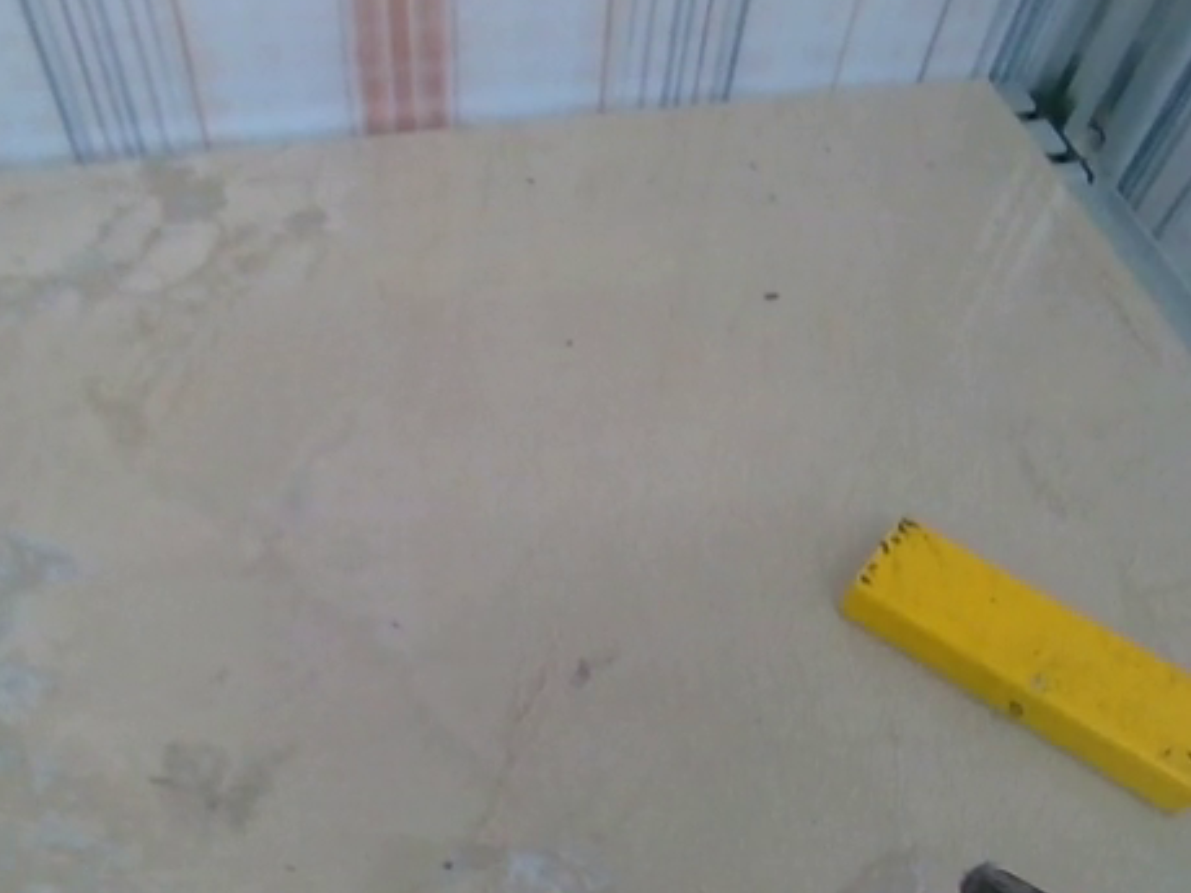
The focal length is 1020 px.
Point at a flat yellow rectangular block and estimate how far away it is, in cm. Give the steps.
Pixel: (1042, 666)
Edges: (1013, 717), (1073, 611)
Span in the image = √((1073 - 1013)² + (717 - 611)²) = 122 px
True span ≈ 3.2 cm
Distance from the camera = focal length × true span / span in the image = 1020 × 3.2 / 122 = 26.8 cm
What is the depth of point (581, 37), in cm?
39.6
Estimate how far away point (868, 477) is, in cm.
30.2
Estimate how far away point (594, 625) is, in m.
0.277
